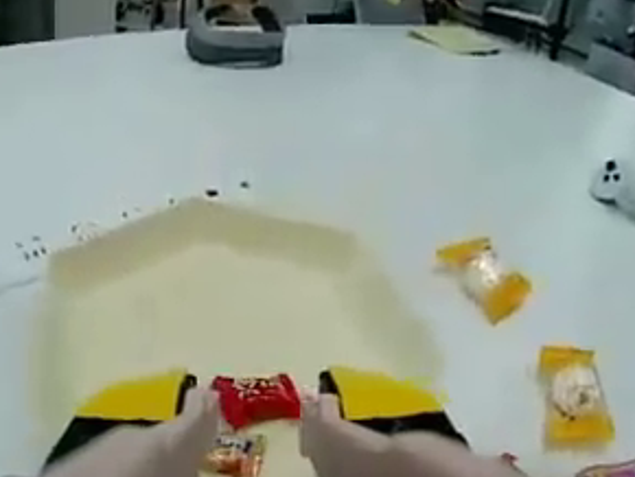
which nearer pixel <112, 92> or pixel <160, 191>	pixel <160, 191>
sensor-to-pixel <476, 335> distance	0.299 m
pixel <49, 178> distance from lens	0.344 m
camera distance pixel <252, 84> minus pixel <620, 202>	0.118 m
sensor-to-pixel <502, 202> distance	0.470 m
